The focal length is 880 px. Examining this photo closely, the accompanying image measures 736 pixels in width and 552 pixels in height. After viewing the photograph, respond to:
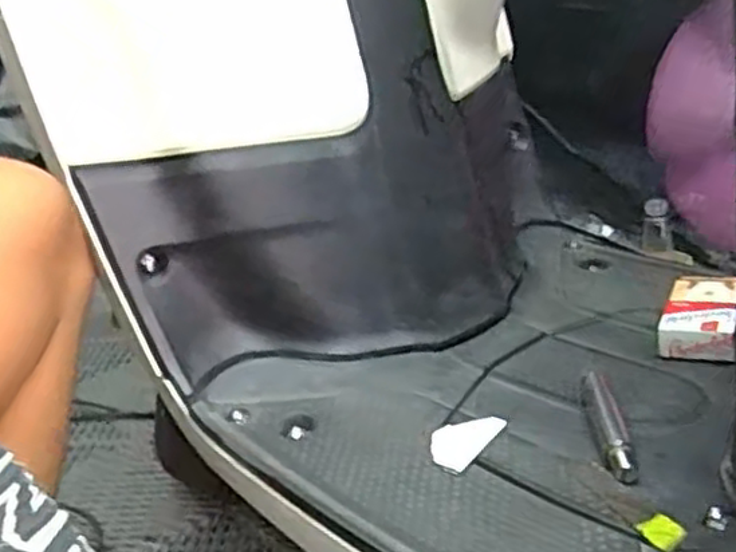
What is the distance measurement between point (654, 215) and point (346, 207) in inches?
25.12

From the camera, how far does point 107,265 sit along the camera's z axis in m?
0.628

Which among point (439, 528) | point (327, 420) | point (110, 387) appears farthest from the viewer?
point (110, 387)

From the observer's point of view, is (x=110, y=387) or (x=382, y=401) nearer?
(x=382, y=401)

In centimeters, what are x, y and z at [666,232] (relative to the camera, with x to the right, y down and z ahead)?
(40.7, -6.0, 116.3)

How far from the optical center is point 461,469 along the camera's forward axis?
0.536 metres

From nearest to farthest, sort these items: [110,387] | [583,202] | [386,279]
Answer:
[386,279] → [110,387] → [583,202]

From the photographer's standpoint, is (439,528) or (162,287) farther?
(162,287)

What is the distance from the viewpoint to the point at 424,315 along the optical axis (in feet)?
2.226

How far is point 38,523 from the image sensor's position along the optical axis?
332mm

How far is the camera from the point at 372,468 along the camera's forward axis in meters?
0.547

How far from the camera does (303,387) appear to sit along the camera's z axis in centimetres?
64.5

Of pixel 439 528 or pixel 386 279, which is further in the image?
pixel 386 279

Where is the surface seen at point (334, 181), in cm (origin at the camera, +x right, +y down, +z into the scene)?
(-2.4, -7.0, 65.6)

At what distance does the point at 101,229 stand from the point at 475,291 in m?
0.284

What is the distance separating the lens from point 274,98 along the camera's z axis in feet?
2.078

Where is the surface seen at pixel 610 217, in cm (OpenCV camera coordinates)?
(48.2, -11.6, 170.9)

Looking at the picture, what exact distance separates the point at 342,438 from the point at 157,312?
166mm

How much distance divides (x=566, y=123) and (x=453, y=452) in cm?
123.8

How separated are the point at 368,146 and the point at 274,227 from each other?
0.091m

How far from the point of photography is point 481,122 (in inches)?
30.29

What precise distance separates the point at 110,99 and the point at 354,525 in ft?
1.088

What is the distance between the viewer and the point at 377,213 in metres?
0.666
